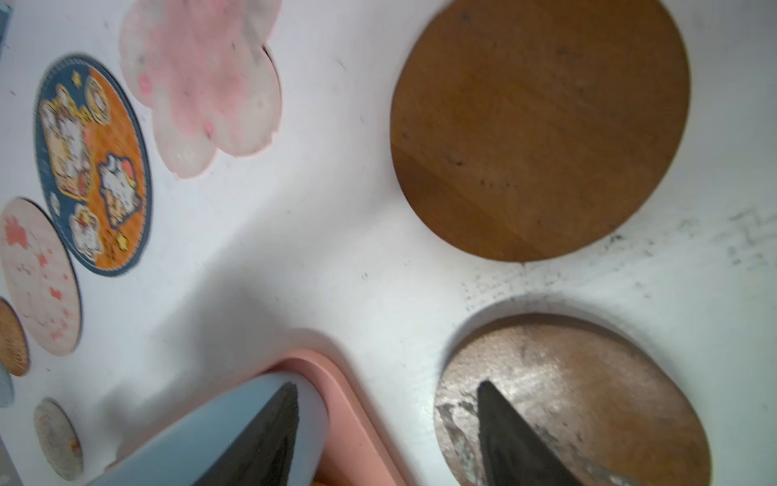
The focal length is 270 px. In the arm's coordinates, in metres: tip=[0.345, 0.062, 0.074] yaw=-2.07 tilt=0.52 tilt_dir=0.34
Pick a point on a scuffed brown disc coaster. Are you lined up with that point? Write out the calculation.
Scuffed brown disc coaster: at (605, 409)
Going straight down, the gripper lands at: (431, 324)
Gap right in the picture ≈ 0.079 m
Gap up in the picture ≈ -0.020 m
Picture right, in the arm's axes = (cos(yaw), sin(yaw)) = (cos(-2.07), sin(-2.07)) = (-0.479, -0.878)
Picture up, in the arm's axes = (-sin(yaw), cos(yaw)) = (0.878, -0.479)
Move = gap right * picture right + gap up * picture up = 0.079 * (-0.479, -0.878) + (-0.020) * (0.878, -0.479) = (-0.055, -0.060) m
Goal = tip + move = (0.345, 0.062) + (-0.055, -0.060) = (0.290, 0.002) m
Distance to move = sqrt((-0.055)^2 + (-0.060)^2) = 0.081 m
Lined up (within 0.02 m)? 0.081 >= 0.02, so no
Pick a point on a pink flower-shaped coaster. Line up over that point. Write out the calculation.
Pink flower-shaped coaster: at (198, 69)
Going straight down, the gripper lands at: (431, 324)
Gap right in the picture ≈ -0.158 m
Gap up in the picture ≈ 0.144 m
Picture right, in the arm's axes = (cos(yaw), sin(yaw)) = (cos(-2.07), sin(-2.07)) = (-0.479, -0.878)
Picture up, in the arm's axes = (-sin(yaw), cos(yaw)) = (0.878, -0.479)
Move = gap right * picture right + gap up * picture up = -0.158 * (-0.479, -0.878) + 0.144 * (0.878, -0.479) = (0.202, 0.070) m
Goal = tip + move = (0.345, 0.062) + (0.202, 0.070) = (0.547, 0.132) m
Distance to move = sqrt(0.202^2 + 0.070^2) = 0.214 m
Lined up to begin with (within 0.02 m)? 0.214 >= 0.02, so no
